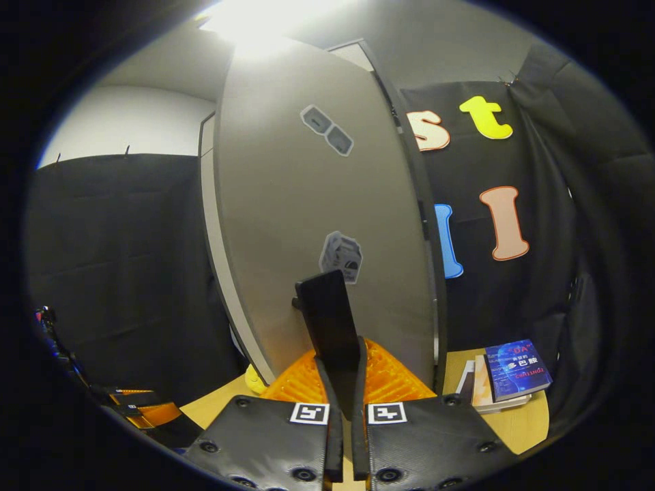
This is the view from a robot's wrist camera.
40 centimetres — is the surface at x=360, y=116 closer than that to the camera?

Yes

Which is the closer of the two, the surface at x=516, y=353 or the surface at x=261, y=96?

The surface at x=261, y=96

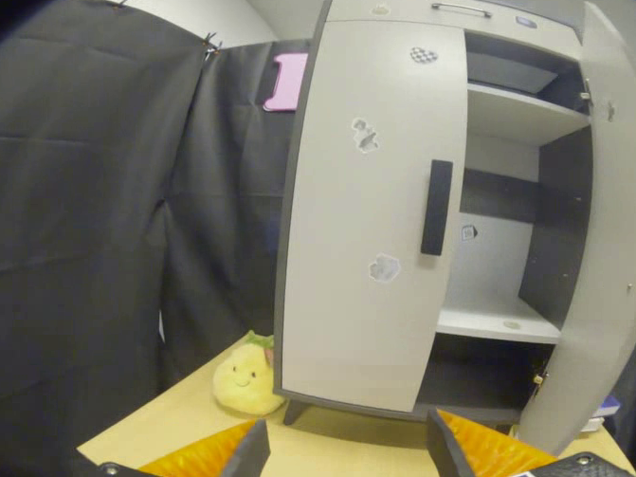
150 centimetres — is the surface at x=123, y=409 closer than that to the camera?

Yes

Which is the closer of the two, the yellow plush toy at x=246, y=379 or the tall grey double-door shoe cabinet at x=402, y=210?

The tall grey double-door shoe cabinet

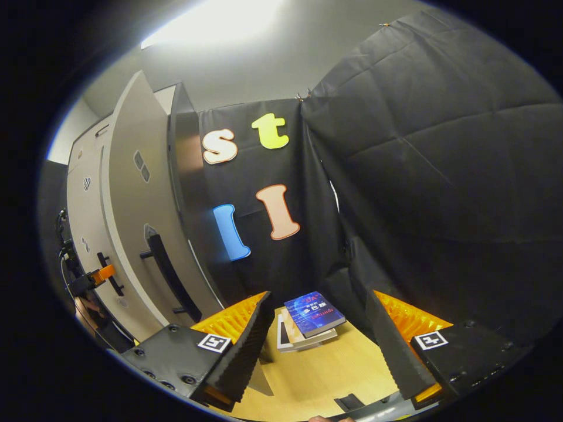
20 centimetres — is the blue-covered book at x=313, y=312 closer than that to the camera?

No

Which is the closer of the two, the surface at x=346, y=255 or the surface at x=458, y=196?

The surface at x=458, y=196

